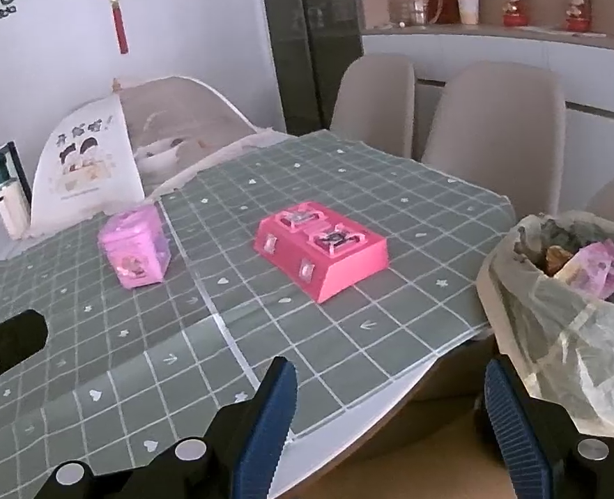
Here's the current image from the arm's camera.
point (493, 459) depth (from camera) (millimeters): 451
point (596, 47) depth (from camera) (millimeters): 848
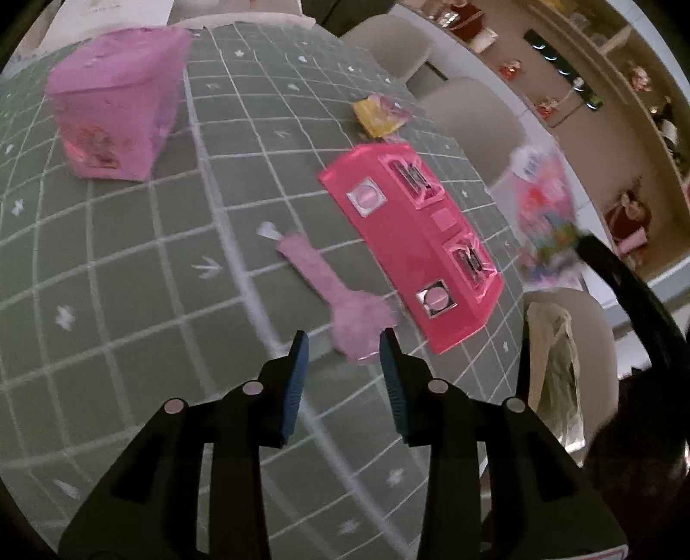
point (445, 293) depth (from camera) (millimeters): 187
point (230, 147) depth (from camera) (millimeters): 179
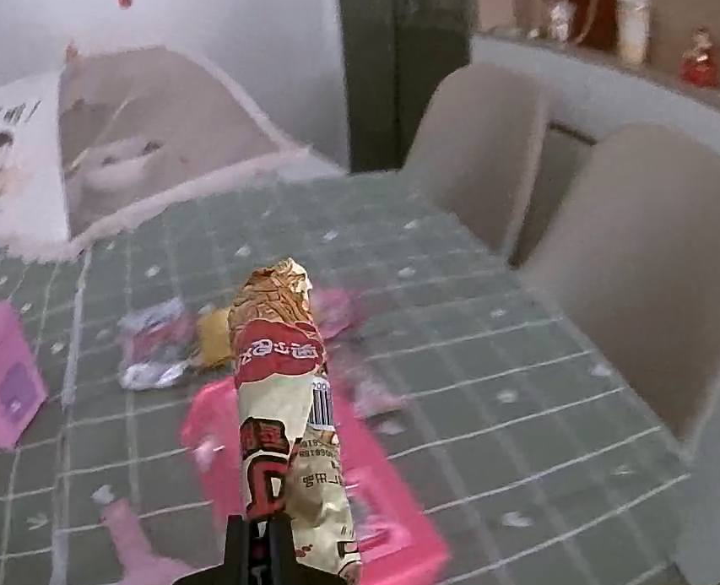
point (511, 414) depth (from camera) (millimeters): 363
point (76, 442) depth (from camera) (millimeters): 324
